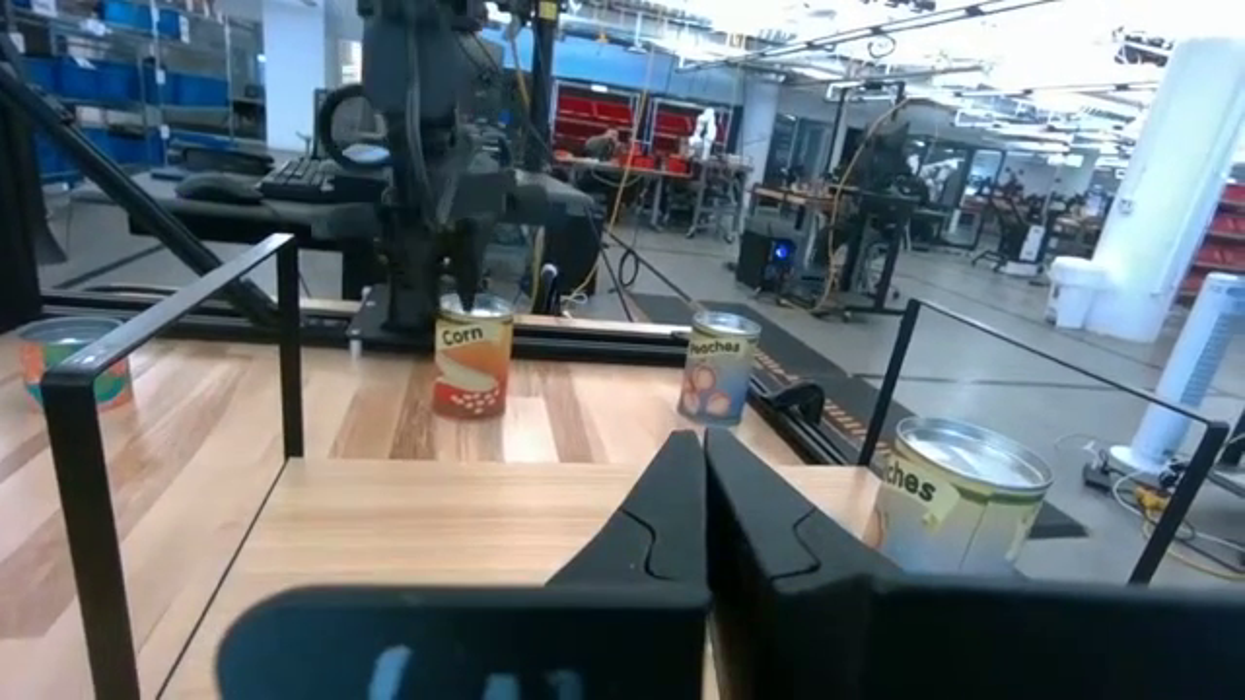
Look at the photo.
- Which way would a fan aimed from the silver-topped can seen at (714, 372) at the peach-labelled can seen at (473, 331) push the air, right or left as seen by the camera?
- left
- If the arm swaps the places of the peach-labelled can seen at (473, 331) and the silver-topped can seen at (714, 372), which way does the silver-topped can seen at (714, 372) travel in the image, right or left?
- left
